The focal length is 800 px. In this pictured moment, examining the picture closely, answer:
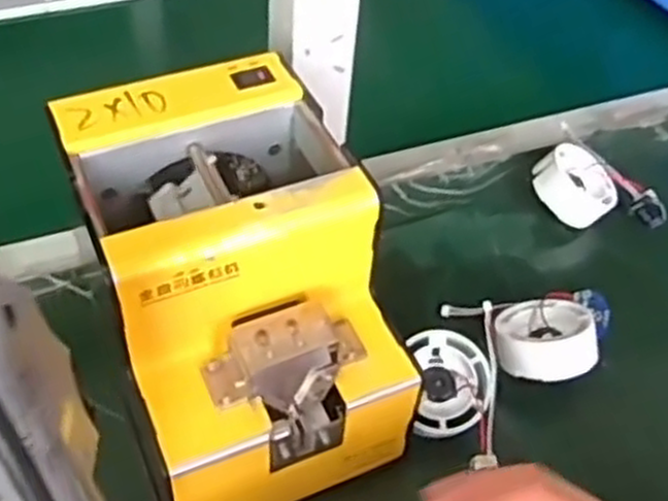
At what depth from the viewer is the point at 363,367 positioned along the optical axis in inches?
14.66

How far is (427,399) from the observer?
17.02 inches

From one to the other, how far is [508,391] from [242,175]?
198 mm

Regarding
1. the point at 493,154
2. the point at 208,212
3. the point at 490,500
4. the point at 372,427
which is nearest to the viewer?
the point at 490,500

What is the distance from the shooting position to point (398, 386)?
0.371 meters

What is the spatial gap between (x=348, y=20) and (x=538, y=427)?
0.258 m

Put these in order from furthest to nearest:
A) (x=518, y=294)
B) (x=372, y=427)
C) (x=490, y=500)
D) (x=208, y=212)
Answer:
1. (x=518, y=294)
2. (x=372, y=427)
3. (x=208, y=212)
4. (x=490, y=500)

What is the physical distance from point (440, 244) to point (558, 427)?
0.142 meters

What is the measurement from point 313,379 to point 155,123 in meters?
0.145

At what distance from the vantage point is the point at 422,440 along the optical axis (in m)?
0.421

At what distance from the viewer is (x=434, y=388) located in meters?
0.435

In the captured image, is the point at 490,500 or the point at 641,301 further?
the point at 641,301

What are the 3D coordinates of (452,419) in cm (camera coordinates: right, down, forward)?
(6.2, 8.9, 42.4)

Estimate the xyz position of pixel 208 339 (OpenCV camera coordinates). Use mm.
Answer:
(-59, 42, 372)

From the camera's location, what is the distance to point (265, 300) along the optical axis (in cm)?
38.0

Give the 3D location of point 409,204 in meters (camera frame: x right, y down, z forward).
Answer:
(0.053, -0.032, 0.556)

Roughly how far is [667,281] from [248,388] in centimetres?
33.9

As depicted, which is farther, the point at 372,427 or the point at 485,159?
the point at 485,159

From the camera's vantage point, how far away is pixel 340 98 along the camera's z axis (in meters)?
0.489

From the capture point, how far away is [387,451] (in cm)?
40.3

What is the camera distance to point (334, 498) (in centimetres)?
41.1

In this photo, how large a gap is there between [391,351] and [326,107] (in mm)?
174

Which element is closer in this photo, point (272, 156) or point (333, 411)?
point (333, 411)
